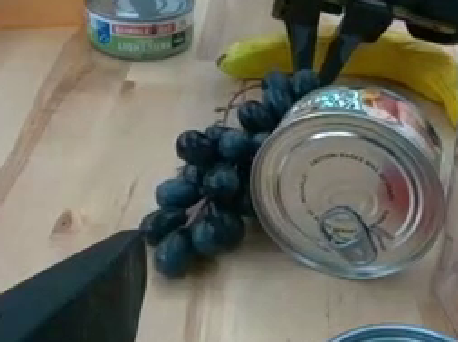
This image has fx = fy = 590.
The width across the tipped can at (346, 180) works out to 82 mm.
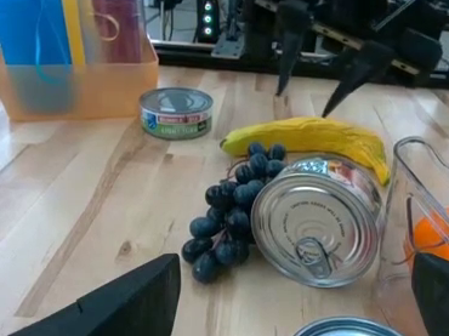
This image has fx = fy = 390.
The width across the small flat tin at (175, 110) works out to 79 mm.
